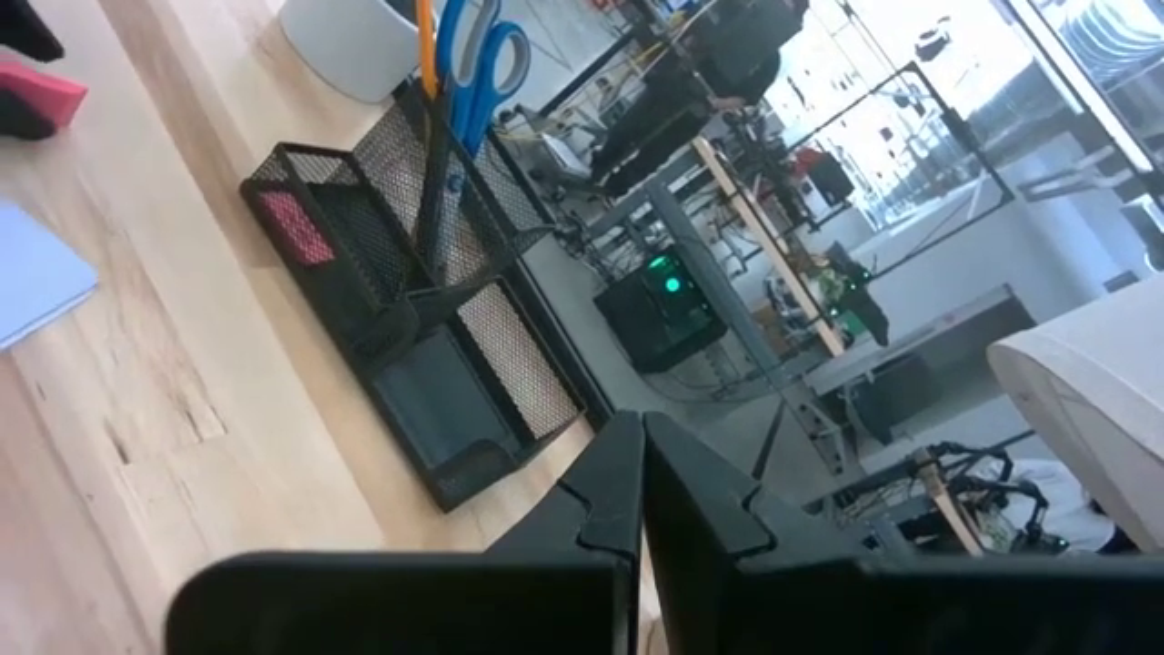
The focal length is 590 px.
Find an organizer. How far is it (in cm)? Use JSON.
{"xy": [439, 339], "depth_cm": 38.0}
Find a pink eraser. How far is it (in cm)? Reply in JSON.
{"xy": [55, 93], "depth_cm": 23.7}
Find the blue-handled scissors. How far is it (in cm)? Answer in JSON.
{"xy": [475, 91], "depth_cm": 34.1}
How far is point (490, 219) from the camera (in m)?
0.33
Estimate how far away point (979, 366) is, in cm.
403.0
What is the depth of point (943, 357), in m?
4.11
